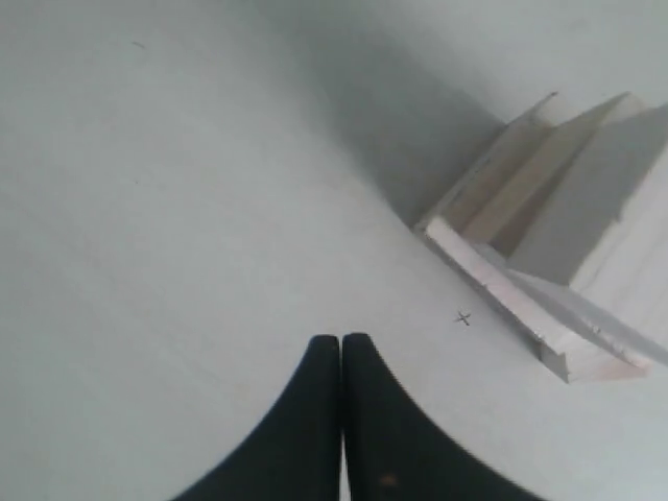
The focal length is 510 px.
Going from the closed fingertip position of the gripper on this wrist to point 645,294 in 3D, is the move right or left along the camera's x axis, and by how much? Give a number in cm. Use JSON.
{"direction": "right", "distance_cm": 6.8}

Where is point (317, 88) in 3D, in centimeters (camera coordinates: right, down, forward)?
(-0.9, -8.3, 30.2)

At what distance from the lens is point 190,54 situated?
307mm

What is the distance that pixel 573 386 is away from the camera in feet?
0.972

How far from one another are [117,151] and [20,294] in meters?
0.106

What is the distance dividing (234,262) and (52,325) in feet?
0.385

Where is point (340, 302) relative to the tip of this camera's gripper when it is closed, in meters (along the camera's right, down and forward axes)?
(0.003, 0.009, 0.183)

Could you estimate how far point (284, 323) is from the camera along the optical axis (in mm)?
305

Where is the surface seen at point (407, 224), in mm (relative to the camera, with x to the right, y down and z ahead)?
(44, -3, 300)

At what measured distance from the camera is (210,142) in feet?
1.005

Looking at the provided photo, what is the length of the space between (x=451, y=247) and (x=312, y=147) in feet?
0.381

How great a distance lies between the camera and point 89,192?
1.023 feet

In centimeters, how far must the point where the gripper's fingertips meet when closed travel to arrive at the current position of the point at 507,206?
9.6

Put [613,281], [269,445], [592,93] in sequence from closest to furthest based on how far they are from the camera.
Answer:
[269,445]
[613,281]
[592,93]

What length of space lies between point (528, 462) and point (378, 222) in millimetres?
163

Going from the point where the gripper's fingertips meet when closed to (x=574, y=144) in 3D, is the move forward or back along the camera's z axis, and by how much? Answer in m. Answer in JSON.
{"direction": "forward", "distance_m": 0.047}

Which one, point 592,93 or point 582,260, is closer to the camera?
point 582,260

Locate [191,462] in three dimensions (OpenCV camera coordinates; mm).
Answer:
(-84, 140, 311)

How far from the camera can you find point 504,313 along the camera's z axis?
0.296 metres

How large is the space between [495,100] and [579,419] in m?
0.188

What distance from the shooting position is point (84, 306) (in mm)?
313

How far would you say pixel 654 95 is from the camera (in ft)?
0.954

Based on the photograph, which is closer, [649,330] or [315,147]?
[649,330]

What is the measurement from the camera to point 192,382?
1.015 feet

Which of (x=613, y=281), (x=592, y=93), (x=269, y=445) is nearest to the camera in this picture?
(x=269, y=445)

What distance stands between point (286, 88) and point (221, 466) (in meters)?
0.260

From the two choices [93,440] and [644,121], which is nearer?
[644,121]
